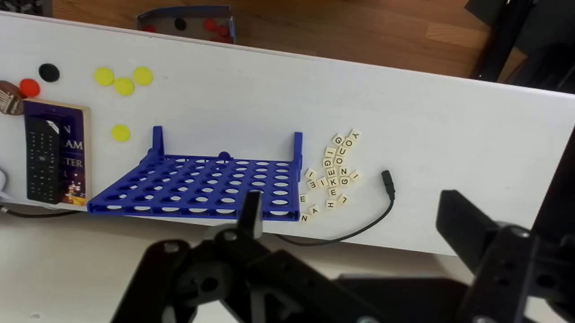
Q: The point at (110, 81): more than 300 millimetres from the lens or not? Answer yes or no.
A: Yes.
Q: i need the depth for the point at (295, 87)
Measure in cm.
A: 60.1 centimetres.
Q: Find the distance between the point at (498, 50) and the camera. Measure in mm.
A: 1218 millimetres.
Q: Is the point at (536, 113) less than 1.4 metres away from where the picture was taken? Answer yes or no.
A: Yes.
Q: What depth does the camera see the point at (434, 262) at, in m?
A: 0.738 metres.
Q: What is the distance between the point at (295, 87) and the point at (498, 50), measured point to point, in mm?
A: 1018 millimetres.
